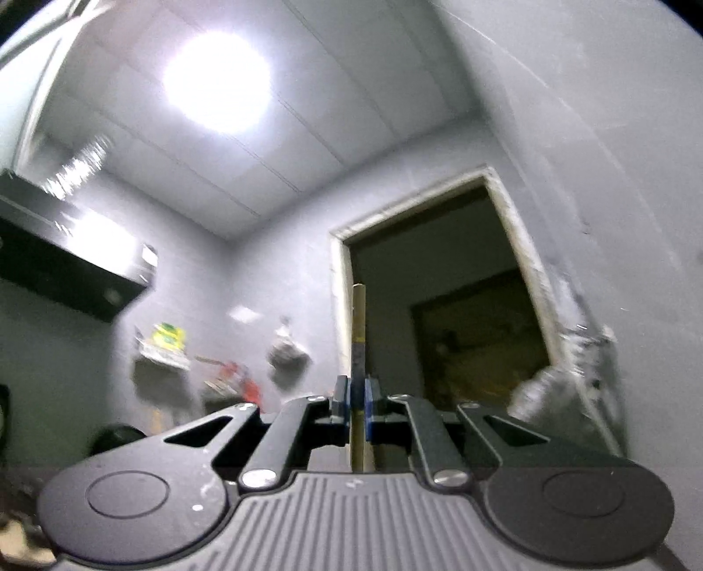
Depth estimate for the doorway located at (462, 307), please. Report lengths in cm.
About 238 cm.
Relative to the camera, is the spot at pixel (440, 35) nearer than the spot at pixel (451, 345)? Yes or no?
Yes
Determine whether the spot at pixel (159, 239) is positioned at a distance of less than 200 cm from the camera. Yes or no?
Yes
Length of the straight line joining the spot at pixel (270, 379) and the doorway located at (462, 307)? Report lengths in cm.
It comes to 157 cm.
